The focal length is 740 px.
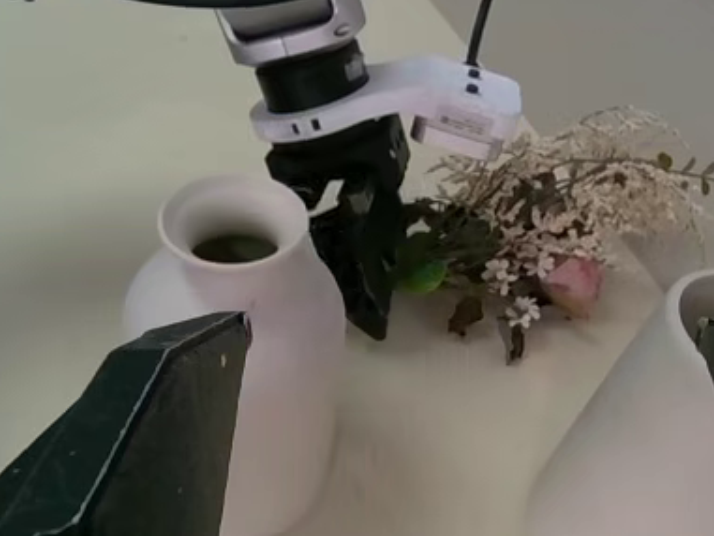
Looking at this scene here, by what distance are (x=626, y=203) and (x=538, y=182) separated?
48 mm

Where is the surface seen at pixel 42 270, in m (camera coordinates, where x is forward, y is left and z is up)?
(0.402, 0.164, -0.001)

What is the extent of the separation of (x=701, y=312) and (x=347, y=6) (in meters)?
0.186

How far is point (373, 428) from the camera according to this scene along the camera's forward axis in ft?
1.143

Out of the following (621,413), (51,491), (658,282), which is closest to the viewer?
(51,491)

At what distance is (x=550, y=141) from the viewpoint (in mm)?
396

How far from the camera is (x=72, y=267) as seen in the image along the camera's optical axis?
40.6 cm

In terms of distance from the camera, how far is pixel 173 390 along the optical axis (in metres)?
0.077

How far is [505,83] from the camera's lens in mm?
334

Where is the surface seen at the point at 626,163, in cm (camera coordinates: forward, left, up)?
(37.5, -14.1, 5.4)

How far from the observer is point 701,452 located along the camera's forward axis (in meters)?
0.226

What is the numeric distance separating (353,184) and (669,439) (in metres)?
0.176

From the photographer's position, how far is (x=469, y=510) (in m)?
0.322

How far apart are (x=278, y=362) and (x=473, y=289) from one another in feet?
0.573

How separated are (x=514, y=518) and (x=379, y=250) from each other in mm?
134

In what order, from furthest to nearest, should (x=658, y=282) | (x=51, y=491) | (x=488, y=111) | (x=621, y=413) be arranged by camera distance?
(x=658, y=282) → (x=488, y=111) → (x=621, y=413) → (x=51, y=491)

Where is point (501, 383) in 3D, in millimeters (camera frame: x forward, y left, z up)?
(379, -75, -59)

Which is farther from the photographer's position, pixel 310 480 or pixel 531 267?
pixel 531 267

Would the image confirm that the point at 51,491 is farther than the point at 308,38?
No

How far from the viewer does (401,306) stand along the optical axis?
0.413 meters

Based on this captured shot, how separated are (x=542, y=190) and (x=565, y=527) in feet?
0.570

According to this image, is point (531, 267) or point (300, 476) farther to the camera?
point (531, 267)

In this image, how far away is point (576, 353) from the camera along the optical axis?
1.309ft
